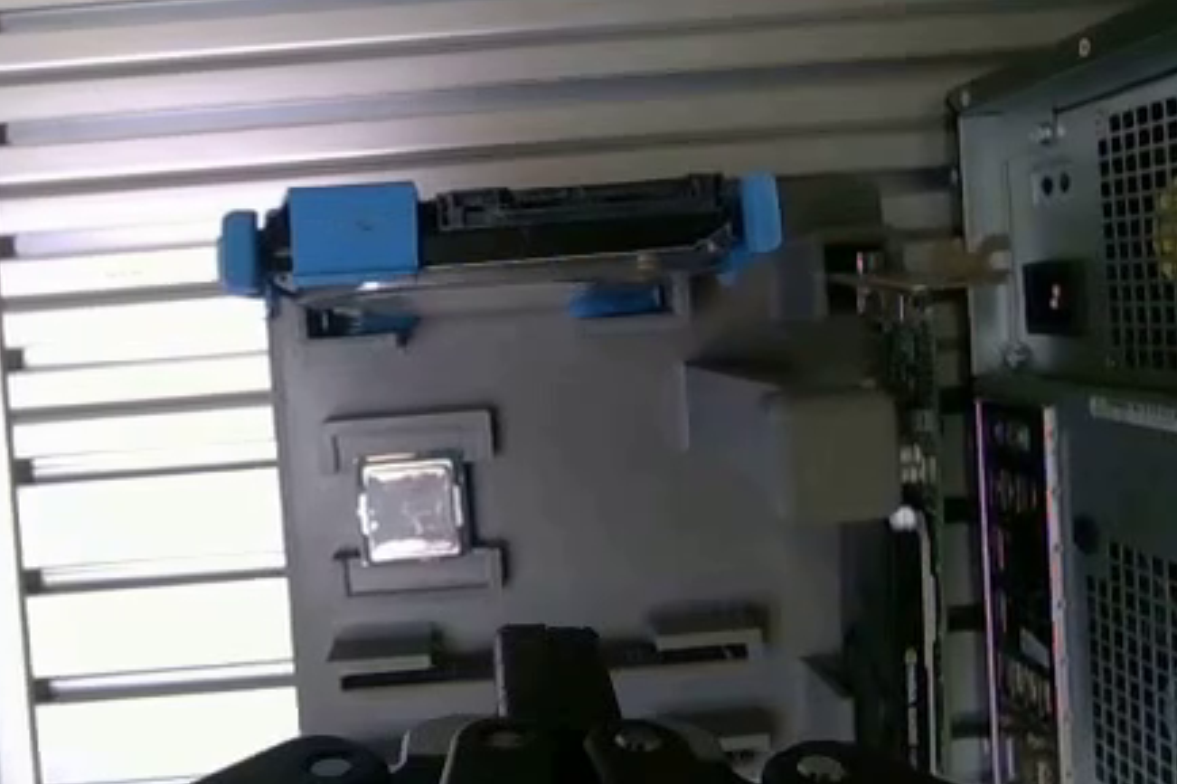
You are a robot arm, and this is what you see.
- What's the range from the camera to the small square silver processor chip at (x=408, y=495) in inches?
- About 14 inches.
